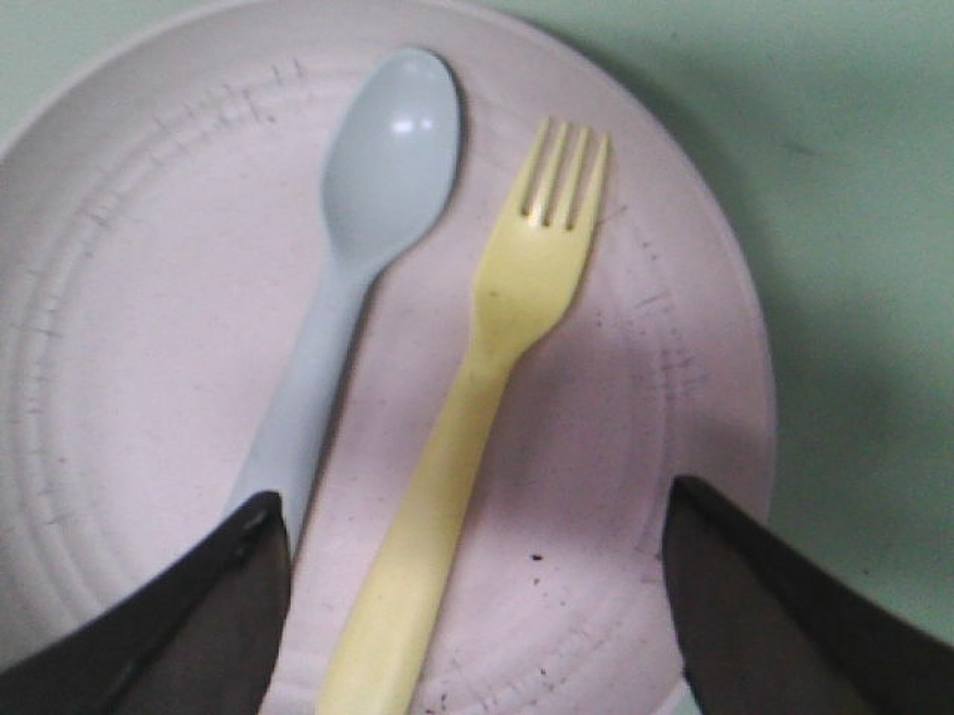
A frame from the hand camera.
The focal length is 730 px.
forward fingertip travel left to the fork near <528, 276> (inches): 3
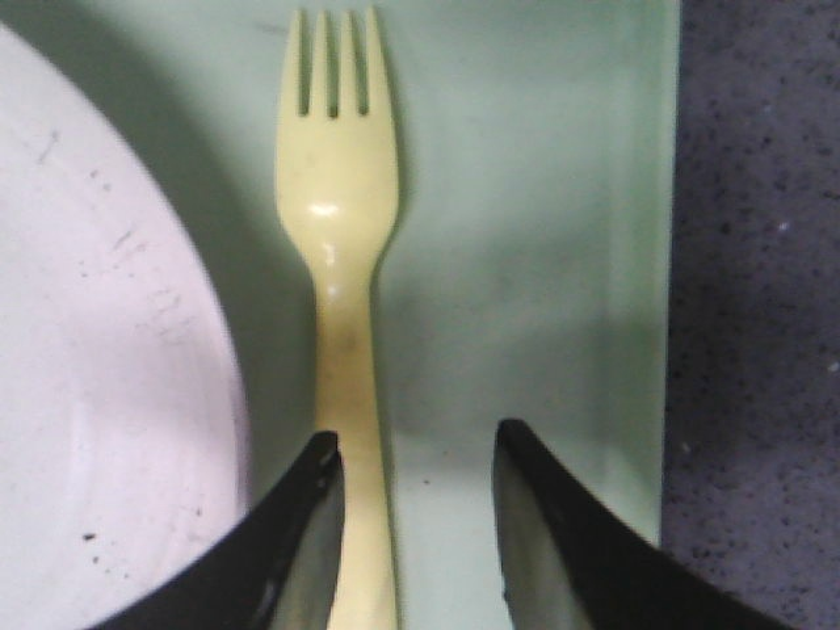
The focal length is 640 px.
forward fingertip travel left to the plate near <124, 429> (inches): 1
